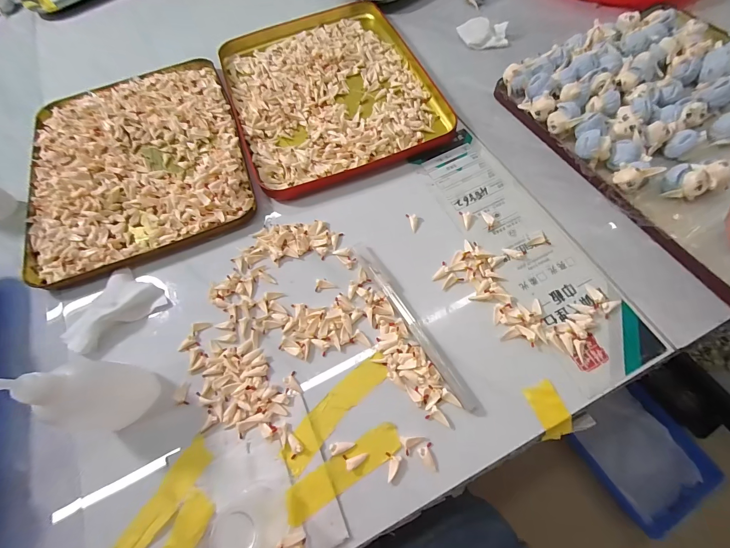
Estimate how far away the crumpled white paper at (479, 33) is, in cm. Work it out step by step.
Edges: (456, 29), (506, 28)
True span ≈ 5.8 cm
Span in the image = √((506 - 456)² + (29 - 28)²) = 50 px
Focal length ≈ 330 px
Distance = focal length × true span / span in the image = 330 × 5.8 / 50 = 38.3 cm
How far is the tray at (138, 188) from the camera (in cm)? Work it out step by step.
Edges: (21, 269), (256, 197)
True span ≈ 24.2 cm
Span in the image = √((256 - 21)² + (269 - 197)²) = 246 px
Distance = focal length × true span / span in the image = 330 × 24.2 / 246 = 32.5 cm
